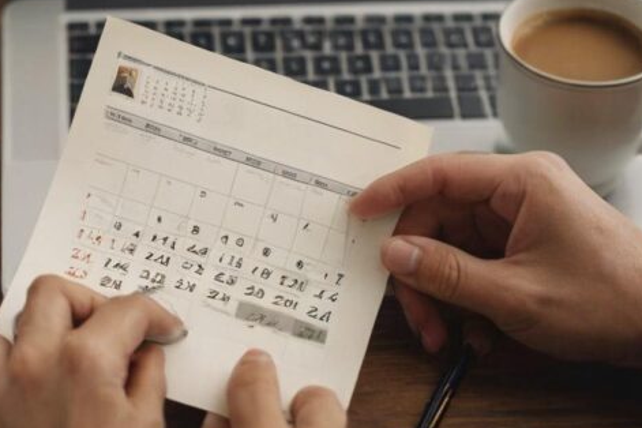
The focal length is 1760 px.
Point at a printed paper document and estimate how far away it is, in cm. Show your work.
Pixel: (221, 211)
Endpoints: (78, 109), (372, 318)
Span in the image = √((372 - 78)² + (318 - 109)²) = 361 px
True span ≈ 16.6 cm
Depth = focal length · true span / span in the image = 1760 · 16.6 / 361 = 80.9 cm
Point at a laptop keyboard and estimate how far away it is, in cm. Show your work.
Pixel: (346, 55)
Endpoints: (68, 34), (494, 67)
Span in the image = √((494 - 68)² + (67 - 34)²) = 427 px
True span ≈ 22.3 cm
Depth = focal length · true span / span in the image = 1760 · 22.3 / 427 = 91.9 cm
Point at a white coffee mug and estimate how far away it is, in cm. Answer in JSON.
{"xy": [593, 104], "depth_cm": 82.0}
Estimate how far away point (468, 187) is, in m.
0.804
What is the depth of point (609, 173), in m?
0.860
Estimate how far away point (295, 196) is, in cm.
80.9
